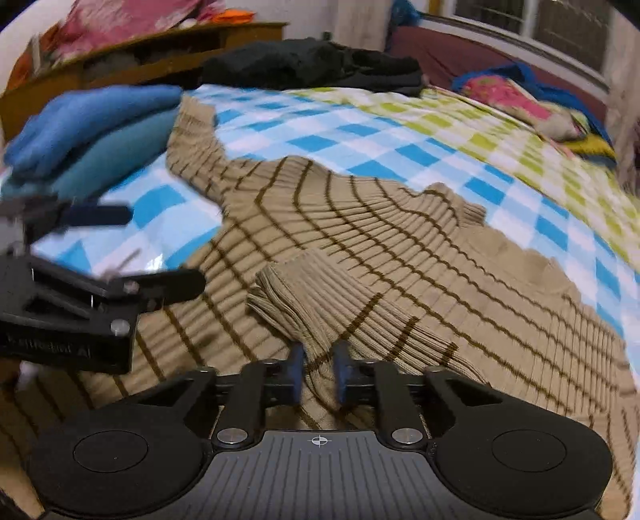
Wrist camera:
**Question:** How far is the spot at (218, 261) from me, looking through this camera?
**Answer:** 7.7 inches

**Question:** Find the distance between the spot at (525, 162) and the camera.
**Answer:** 18.4 inches

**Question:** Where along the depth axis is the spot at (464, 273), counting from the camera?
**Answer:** 8.6 inches

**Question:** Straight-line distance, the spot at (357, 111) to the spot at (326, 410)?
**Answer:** 21.7 inches

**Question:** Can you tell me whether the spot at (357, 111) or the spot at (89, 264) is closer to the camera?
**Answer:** The spot at (89, 264)

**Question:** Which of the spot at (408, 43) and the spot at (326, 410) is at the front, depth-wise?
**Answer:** The spot at (326, 410)

